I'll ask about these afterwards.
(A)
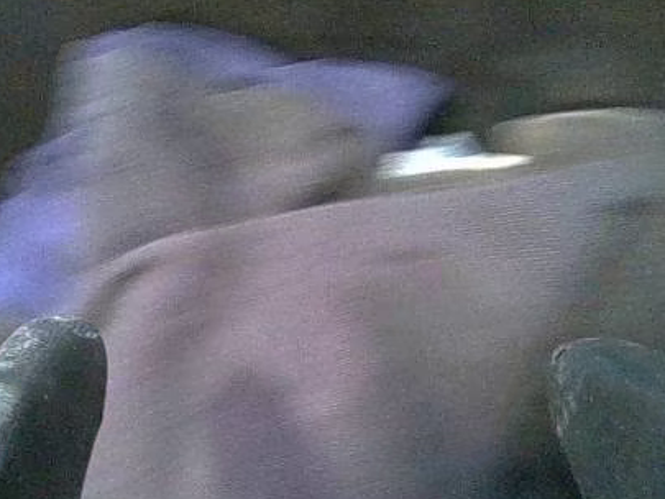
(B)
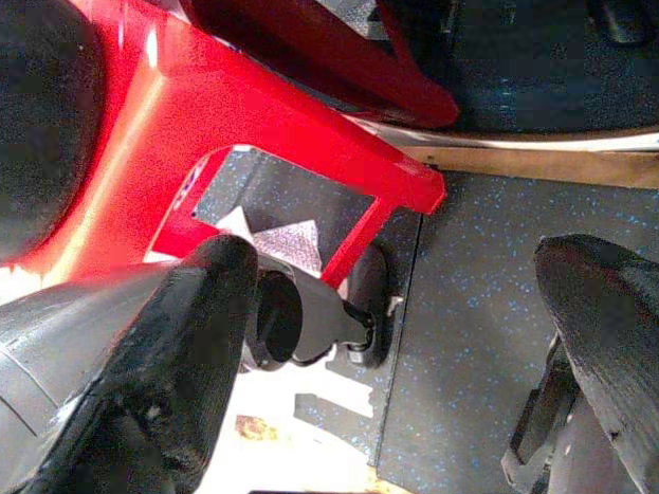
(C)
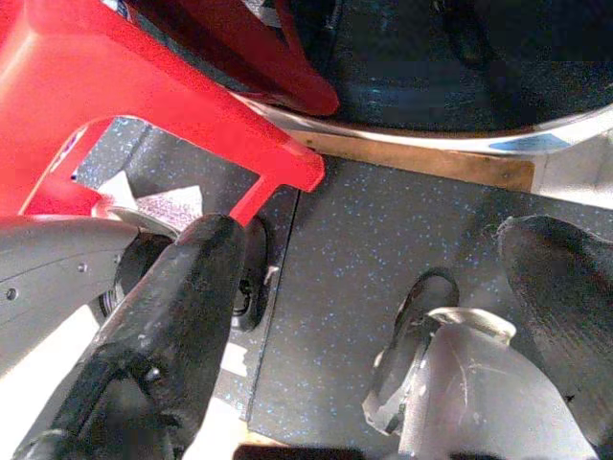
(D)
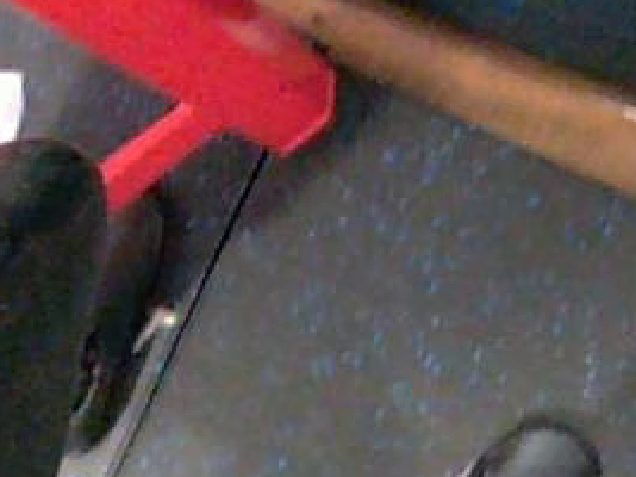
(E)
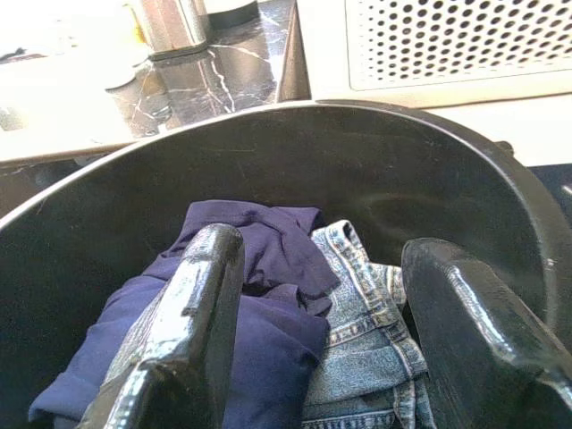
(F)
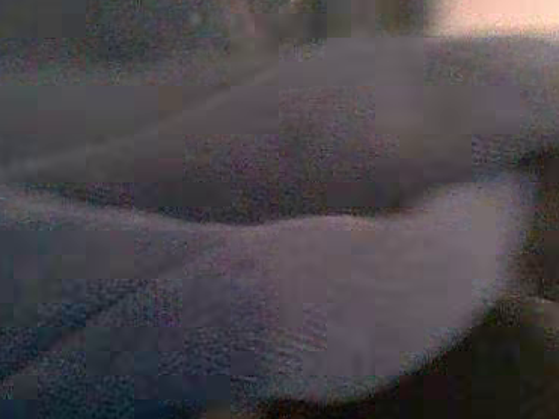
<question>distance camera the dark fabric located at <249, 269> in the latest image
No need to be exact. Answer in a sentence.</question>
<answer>I'd say 63 mm.</answer>
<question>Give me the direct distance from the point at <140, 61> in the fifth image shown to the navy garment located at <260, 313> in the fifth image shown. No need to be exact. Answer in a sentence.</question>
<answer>I'd say 616 mm.</answer>
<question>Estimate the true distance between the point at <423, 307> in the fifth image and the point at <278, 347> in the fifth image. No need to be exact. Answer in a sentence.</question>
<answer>It's about 137 mm.</answer>
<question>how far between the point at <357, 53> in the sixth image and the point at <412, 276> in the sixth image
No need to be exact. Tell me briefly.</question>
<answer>Looks like 36 mm.</answer>
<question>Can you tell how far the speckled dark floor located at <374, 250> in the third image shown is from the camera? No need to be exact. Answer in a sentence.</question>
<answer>It's roughly 602 mm from the lens.</answer>
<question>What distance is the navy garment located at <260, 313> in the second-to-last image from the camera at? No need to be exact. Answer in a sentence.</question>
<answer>I'd estimate 229 mm.</answer>
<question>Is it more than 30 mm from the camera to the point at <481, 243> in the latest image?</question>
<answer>Yes</answer>
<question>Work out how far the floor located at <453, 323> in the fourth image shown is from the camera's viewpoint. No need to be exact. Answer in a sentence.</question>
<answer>It's roughly 617 mm from the lens.</answer>
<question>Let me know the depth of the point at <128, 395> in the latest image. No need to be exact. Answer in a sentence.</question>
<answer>It's 63 mm away.</answer>
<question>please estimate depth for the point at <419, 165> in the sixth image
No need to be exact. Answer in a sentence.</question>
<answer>I'd say 80 mm.</answer>
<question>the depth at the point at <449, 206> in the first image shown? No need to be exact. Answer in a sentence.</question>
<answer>Its depth is about 149 mm.</answer>
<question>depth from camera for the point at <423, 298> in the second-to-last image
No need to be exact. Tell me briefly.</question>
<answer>Depth: 90 mm.</answer>
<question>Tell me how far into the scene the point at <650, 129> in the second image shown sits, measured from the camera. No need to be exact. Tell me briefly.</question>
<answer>461 mm from the camera.</answer>
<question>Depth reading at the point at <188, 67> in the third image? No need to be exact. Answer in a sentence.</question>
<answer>The camera is 315 mm from the point at <188, 67> in the third image.</answer>
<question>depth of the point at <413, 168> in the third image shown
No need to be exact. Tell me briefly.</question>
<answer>Somewhere near 648 mm.</answer>
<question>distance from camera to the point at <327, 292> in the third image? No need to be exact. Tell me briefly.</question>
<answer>Close to 615 mm.</answer>
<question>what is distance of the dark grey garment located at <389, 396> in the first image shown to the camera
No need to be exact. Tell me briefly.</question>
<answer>Depth: 126 mm.</answer>
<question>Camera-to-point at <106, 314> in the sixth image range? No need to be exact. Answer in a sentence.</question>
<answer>That's 61 mm.</answer>
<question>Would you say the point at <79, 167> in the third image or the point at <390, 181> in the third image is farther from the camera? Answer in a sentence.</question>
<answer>The point at <79, 167> in the third image is further.</answer>
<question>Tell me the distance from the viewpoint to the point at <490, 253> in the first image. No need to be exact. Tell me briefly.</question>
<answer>Around 141 mm.</answer>
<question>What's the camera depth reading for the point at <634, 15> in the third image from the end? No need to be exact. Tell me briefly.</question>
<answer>571 mm from the camera.</answer>
